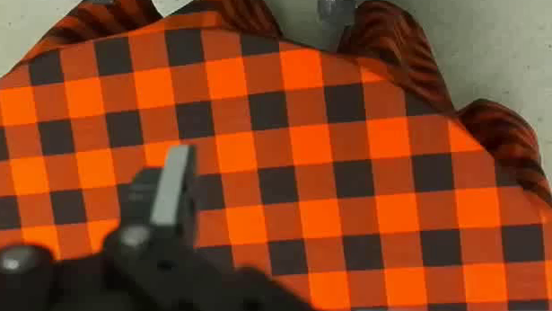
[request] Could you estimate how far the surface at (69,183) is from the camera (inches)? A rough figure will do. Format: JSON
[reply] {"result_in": 30}
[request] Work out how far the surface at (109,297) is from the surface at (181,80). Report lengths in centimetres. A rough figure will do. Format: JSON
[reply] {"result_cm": 61}
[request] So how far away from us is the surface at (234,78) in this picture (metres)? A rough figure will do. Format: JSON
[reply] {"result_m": 0.70}
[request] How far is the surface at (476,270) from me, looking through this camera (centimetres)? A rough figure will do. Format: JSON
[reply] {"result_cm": 71}
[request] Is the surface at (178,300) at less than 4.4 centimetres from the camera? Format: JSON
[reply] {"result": false}
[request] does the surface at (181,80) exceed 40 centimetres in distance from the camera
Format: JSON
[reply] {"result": true}
